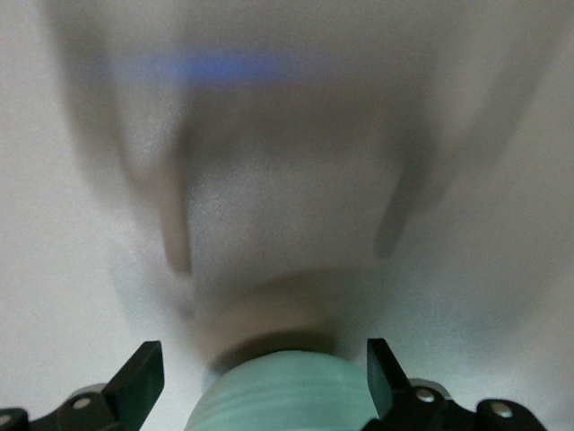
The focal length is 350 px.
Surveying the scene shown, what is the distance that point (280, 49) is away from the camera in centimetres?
10.3

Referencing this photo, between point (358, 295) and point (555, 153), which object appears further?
point (358, 295)

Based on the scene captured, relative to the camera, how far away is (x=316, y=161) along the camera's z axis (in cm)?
12.9

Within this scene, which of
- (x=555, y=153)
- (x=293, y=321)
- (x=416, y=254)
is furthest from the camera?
(x=293, y=321)

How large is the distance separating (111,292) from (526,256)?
20.6 centimetres

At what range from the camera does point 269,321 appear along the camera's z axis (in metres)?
0.190

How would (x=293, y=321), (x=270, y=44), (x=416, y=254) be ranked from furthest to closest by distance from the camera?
(x=293, y=321) → (x=416, y=254) → (x=270, y=44)

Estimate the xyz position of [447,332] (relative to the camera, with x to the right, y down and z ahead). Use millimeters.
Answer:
(97, 71, 213)

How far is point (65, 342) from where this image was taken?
18.5cm

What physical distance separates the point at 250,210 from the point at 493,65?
99mm

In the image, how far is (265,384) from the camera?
0.556ft

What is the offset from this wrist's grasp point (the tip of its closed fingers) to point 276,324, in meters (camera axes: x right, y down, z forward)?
(0.004, 0.000, 0.029)

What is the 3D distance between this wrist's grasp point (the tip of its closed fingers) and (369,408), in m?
0.058

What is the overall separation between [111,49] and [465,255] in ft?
0.558

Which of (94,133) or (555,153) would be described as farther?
(555,153)

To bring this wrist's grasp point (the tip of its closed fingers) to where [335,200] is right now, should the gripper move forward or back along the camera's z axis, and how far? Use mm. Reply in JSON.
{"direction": "back", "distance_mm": 22}

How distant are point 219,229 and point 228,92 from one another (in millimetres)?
58

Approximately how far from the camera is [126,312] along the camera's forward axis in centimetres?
17.4

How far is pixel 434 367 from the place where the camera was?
23.8 centimetres

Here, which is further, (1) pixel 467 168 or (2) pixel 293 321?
(2) pixel 293 321

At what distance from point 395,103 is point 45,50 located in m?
0.107

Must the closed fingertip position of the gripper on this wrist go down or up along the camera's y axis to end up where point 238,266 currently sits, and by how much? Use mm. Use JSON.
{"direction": "up", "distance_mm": 37}

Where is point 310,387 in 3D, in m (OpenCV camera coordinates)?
(0.010, 0.082, 0.166)

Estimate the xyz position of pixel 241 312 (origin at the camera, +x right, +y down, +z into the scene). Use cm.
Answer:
(-2.5, 5.0, 18.3)

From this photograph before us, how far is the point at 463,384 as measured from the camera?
0.257 meters

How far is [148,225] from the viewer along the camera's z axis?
0.141m

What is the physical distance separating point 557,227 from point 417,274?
0.068m
